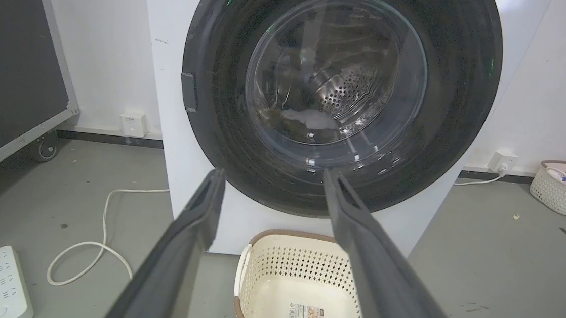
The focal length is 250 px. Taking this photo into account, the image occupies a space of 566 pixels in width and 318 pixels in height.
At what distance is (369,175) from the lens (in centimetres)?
48.4

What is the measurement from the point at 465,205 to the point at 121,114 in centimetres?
150.3

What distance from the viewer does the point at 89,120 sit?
106.4 cm

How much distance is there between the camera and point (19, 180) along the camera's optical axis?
848 millimetres

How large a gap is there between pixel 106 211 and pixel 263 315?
59.8 centimetres

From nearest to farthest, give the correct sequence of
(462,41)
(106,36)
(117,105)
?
(462,41) → (106,36) → (117,105)

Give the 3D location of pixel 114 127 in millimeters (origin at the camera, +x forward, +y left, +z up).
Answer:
(1083, 756, 143)

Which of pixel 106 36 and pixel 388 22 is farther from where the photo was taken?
pixel 106 36

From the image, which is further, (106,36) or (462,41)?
(106,36)

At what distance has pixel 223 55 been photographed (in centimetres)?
38.3

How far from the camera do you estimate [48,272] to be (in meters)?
0.579

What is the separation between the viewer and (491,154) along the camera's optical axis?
1.145m

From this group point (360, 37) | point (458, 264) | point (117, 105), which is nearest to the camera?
point (360, 37)

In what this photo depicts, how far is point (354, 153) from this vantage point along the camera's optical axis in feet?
1.675

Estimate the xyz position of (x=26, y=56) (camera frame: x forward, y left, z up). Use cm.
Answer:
(76.1, 85.1, 34.1)

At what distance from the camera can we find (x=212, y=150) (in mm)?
455

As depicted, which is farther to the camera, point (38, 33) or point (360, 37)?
point (38, 33)

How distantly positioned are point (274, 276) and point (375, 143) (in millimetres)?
417

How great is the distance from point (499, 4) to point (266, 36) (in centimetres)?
35.6

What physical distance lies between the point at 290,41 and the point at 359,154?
25.3 centimetres

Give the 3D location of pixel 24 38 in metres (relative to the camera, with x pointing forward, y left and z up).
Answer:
(0.741, 0.843, 0.394)

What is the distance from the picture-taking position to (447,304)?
24.93 inches

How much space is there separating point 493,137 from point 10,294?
1704 mm
